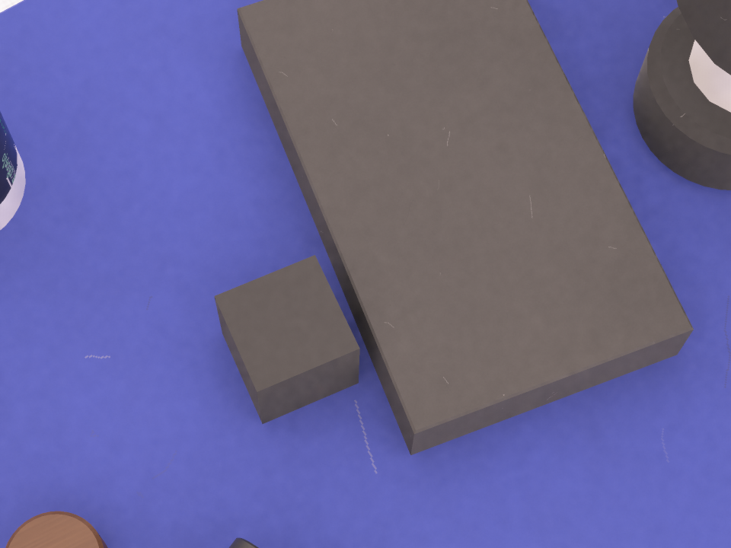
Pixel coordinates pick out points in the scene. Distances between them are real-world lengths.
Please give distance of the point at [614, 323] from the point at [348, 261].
~3.6 inches
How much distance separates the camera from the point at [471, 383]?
~18.9 inches
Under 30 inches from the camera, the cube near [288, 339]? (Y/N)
Y
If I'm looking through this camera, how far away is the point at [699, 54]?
~20.0 inches
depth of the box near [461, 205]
~19.9 inches
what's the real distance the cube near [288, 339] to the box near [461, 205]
~3.1 inches
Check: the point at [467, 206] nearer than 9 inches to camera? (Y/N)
N
